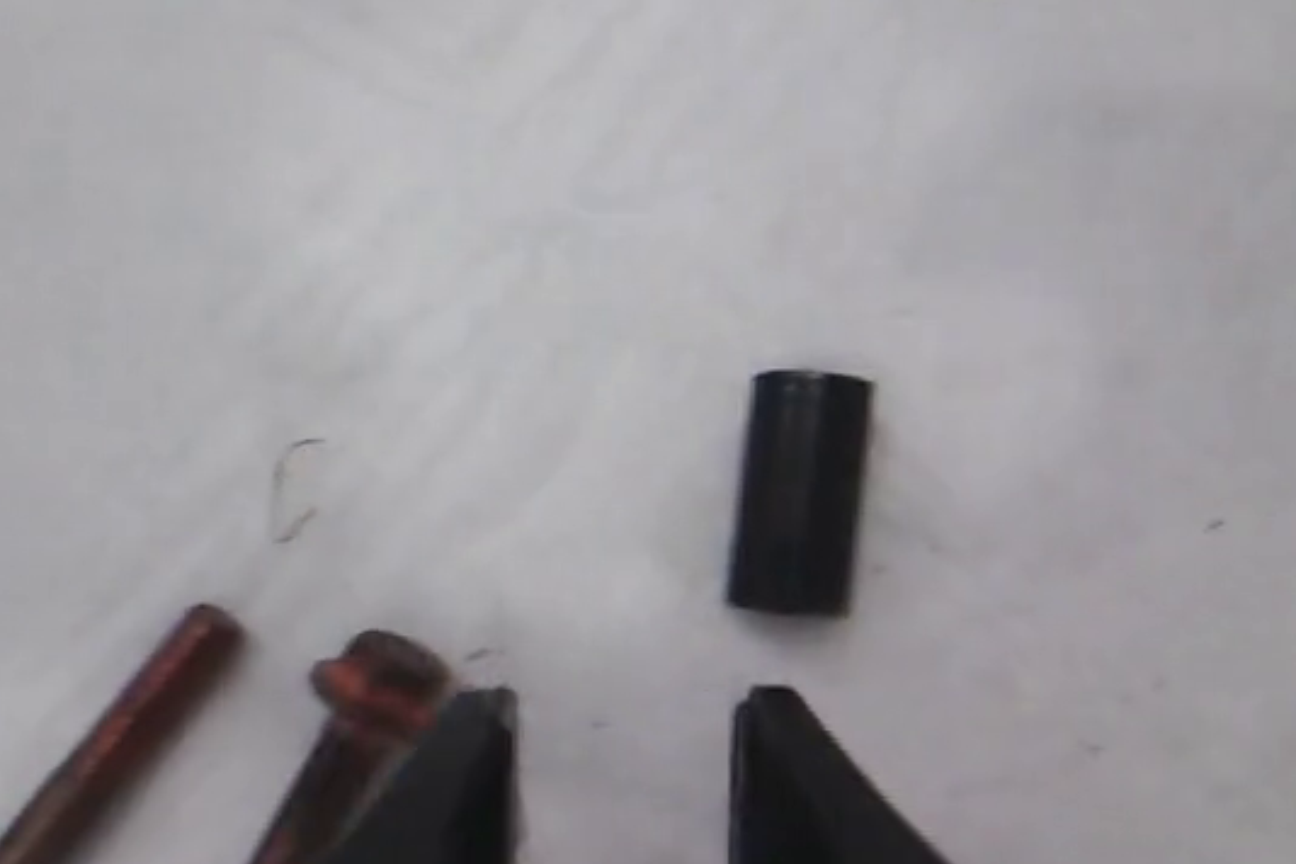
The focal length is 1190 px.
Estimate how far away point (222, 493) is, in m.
0.18
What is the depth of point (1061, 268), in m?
0.18
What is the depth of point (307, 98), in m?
0.18
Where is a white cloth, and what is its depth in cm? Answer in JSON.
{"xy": [928, 156], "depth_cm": 17.7}
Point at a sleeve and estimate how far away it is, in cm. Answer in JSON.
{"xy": [799, 493], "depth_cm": 16.5}
